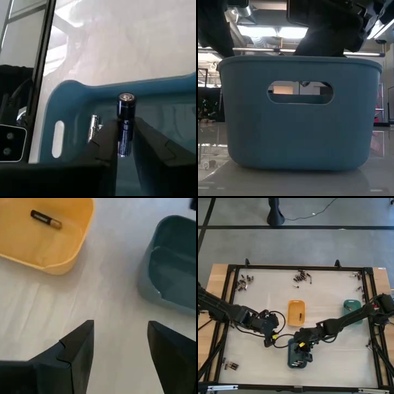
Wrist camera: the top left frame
Laterally, the blue tray near x=152, y=109 lies away from the gripper tips by 33 millimetres right.
The blue tray near x=152, y=109 lies ahead of the gripper tips, along the gripper axis, by 62 millimetres.
